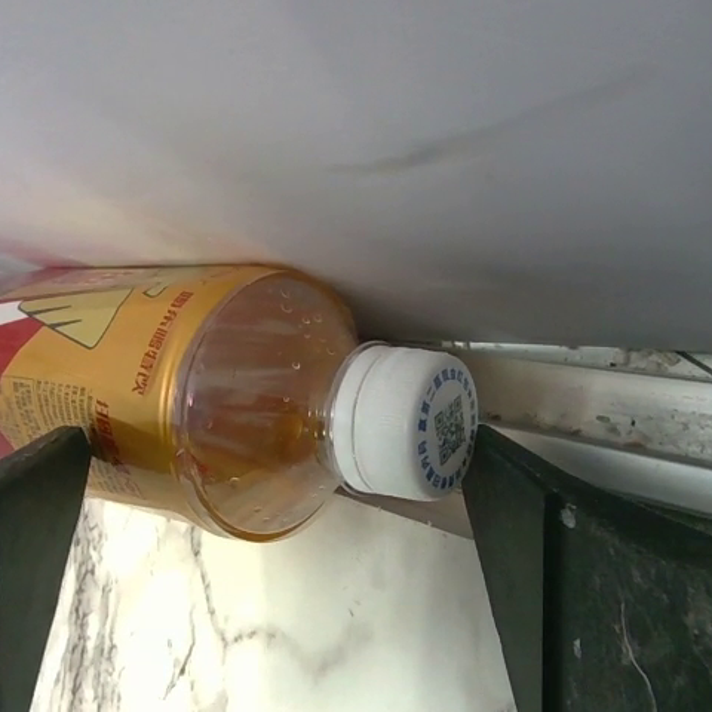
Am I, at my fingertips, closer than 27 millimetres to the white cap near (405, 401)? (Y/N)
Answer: N.
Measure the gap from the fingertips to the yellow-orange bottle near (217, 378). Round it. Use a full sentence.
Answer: The Euclidean distance from the gripper fingertips to the yellow-orange bottle near (217, 378) is 2 centimetres.
